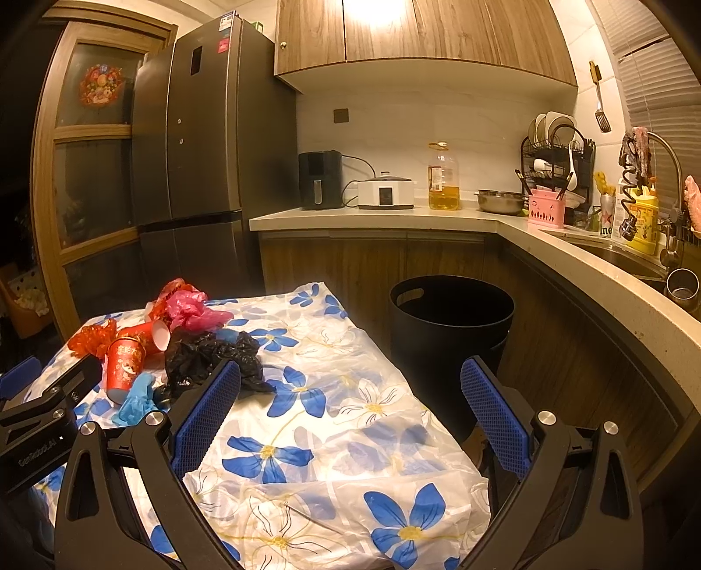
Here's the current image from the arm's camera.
Q: What's the z-distance of the spot at (303, 272) from the camera? (in meters) Answer in JSON.
A: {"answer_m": 1.126}
Q: How far is the spot at (294, 230) to the spot at (299, 62)? (in meters) Answer in JSON.
A: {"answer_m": 0.871}
Q: How far is the spot at (339, 274) located from the spot at (303, 272)? (in meters) Answer in JSON.
A: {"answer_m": 0.156}
